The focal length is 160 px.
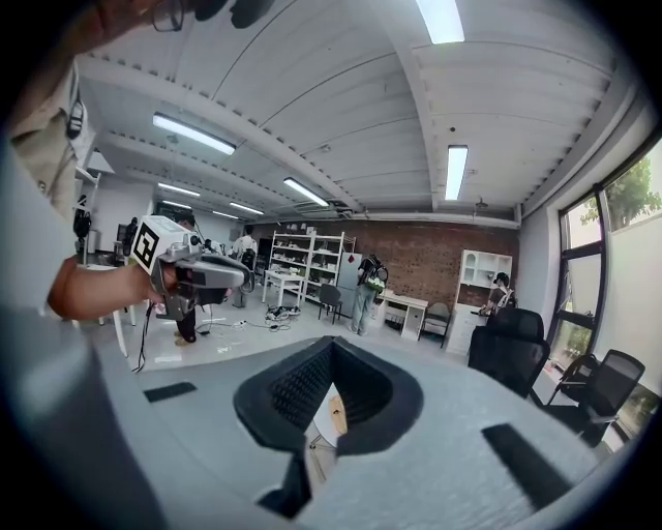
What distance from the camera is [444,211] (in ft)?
10.189

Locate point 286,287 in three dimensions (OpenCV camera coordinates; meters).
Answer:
(-1.014, 0.584, 3.225)

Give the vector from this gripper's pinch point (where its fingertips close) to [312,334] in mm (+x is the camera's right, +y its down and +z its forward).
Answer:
(-338, 1197, 2341)

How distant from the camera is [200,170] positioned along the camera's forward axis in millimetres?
2725

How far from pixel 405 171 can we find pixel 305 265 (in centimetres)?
335.0

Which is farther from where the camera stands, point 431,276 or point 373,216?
point 373,216

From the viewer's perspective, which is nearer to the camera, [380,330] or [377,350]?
[377,350]

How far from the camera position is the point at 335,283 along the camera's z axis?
3.802m

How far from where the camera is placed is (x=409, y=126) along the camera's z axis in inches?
52.69

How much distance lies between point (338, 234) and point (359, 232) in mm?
690

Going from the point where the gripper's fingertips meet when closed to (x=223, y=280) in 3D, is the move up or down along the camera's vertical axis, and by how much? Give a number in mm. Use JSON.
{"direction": "up", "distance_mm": 25}

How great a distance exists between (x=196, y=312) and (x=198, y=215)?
4.738 meters

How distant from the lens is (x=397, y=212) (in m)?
3.274

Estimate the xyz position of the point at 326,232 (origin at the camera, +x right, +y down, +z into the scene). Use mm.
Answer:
(-230, -873, 4908)

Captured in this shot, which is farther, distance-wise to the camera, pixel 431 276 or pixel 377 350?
pixel 431 276

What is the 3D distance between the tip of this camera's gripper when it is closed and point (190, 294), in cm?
23.9

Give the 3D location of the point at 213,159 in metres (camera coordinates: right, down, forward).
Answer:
(-2.465, -2.054, 2.421)

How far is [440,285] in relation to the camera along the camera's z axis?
2966 millimetres

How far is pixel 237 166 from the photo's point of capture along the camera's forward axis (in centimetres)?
271.7

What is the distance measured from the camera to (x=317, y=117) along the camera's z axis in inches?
57.02

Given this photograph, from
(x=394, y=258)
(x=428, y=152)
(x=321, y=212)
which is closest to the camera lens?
(x=428, y=152)

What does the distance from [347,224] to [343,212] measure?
1.605 ft

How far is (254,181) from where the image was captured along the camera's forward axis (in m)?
3.466

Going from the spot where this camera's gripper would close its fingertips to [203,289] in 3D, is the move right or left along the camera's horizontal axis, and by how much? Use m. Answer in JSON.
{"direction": "left", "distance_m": 0.208}

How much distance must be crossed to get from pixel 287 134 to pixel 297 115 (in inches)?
15.96

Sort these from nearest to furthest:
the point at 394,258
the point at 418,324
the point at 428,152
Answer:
the point at 428,152 → the point at 418,324 → the point at 394,258

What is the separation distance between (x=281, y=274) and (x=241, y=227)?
442.4cm
